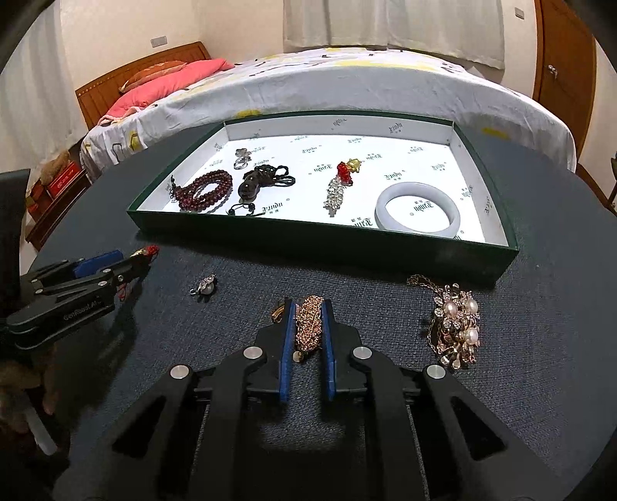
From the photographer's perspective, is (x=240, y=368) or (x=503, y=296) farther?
(x=503, y=296)

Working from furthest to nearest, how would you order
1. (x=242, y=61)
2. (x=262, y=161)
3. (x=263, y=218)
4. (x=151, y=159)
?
(x=242, y=61) > (x=151, y=159) > (x=262, y=161) > (x=263, y=218)

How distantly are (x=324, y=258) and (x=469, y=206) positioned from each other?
0.140m

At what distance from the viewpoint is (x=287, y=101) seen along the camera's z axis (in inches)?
18.21

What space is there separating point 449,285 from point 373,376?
3.73 inches

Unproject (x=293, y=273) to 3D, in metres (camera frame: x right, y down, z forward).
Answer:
(-0.010, 0.017, 0.156)

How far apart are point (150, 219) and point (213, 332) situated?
0.409 feet

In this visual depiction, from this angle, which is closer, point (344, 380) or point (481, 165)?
point (344, 380)

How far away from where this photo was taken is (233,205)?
211 millimetres

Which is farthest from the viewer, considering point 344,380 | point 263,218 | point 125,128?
point 125,128

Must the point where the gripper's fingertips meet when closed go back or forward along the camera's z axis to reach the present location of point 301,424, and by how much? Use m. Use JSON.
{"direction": "back", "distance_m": 0.034}

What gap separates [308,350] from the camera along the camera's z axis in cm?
11.5

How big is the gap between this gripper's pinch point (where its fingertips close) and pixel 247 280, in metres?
0.053

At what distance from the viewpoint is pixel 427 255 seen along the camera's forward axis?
12.5 cm

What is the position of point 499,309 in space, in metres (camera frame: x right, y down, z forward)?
(0.124, 0.040, 0.114)

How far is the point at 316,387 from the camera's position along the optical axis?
0.354 feet

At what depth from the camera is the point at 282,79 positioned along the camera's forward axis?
44.0 cm

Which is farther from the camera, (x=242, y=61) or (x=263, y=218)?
(x=242, y=61)

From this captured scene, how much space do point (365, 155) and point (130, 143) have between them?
0.939 meters

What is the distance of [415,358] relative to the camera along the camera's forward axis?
0.109 meters

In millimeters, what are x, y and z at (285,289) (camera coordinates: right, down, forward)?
(-15, 26, 149)

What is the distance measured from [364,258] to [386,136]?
0.203 meters

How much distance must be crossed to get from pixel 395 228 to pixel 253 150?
221 millimetres

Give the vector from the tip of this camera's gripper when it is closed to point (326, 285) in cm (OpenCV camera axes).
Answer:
(1.0, -1.3, 1.8)

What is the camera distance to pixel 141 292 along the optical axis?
162mm

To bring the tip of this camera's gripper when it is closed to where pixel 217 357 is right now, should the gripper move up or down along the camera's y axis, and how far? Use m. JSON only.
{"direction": "down", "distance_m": 0.028}

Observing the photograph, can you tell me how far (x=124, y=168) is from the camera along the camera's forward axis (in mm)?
410
